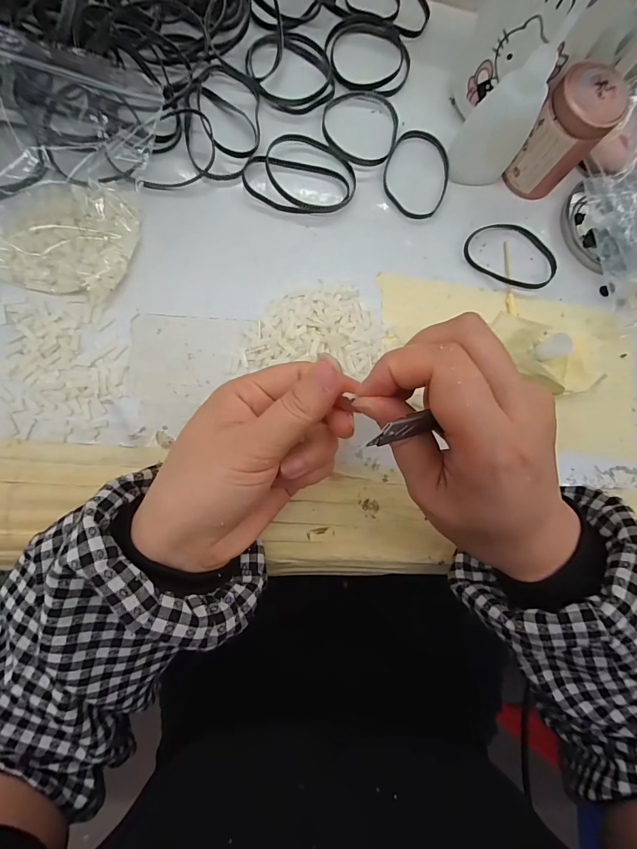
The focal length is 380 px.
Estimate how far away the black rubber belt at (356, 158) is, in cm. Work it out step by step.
Opposite edges: (321, 129), (398, 129)
Physical span: about 5.6 cm
Apparent span = 398 - 321 = 77 px
Distance from the camera = focal length * physical span / apparent span = 380 * 5.6 / 77 = 27.6 cm
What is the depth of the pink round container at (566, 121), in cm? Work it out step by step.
Opposite edges: (505, 186), (619, 73)
Physical span: about 11.0 cm
Apparent span = sqrt((619 - 505)^2 + (186 - 73)^2) = 161 px
Distance from the camera = focal length * physical span / apparent span = 380 * 11.0 / 161 = 26.0 cm
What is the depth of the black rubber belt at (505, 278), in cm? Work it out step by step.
Opposite edges: (469, 234), (555, 275)
Physical span: about 7.0 cm
Apparent span = sqrt((555 - 469)^2 + (275 - 234)^2) = 95 px
Distance from the camera = focal length * physical span / apparent span = 380 * 7.0 / 95 = 28.0 cm
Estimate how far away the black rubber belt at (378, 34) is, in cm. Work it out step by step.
Opposite edges: (326, 54), (409, 54)
Physical span: about 6.2 cm
Apparent span = 409 - 326 = 83 px
Distance from the camera = focal length * physical span / apparent span = 380 * 6.2 / 83 = 28.4 cm
